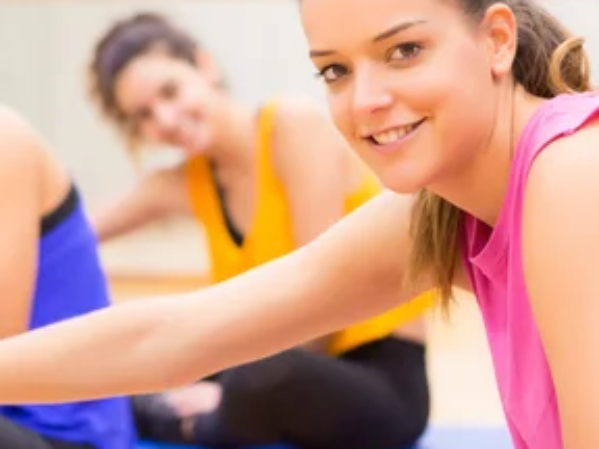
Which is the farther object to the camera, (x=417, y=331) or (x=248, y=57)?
(x=248, y=57)

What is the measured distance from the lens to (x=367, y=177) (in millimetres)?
2560

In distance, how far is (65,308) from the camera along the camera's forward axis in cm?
194

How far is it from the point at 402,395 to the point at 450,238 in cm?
137

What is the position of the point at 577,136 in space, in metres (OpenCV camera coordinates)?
(0.17, -0.06, 0.94)

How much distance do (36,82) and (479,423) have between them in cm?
369

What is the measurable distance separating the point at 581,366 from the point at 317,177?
1487 mm

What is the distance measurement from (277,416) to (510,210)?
1.45m

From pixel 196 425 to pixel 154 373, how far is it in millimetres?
1359

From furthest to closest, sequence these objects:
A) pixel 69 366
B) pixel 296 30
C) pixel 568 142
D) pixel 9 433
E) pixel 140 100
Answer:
pixel 296 30, pixel 140 100, pixel 9 433, pixel 69 366, pixel 568 142

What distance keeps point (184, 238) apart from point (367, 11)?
431cm

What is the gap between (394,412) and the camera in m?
2.48

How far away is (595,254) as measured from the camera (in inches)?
36.0

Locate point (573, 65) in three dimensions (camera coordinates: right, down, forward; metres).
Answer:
(0.20, -0.11, 1.08)

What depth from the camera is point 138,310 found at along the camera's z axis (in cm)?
124

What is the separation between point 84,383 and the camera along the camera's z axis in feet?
4.03

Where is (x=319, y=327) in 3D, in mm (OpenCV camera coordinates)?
(16, 86, 1255)

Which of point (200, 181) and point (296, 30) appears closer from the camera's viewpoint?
point (200, 181)

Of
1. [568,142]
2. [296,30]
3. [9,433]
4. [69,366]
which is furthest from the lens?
[296,30]

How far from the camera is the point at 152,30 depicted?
239 centimetres

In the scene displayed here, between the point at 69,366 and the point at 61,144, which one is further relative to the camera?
the point at 61,144

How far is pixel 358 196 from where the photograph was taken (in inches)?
99.2

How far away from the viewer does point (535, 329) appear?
3.40 ft
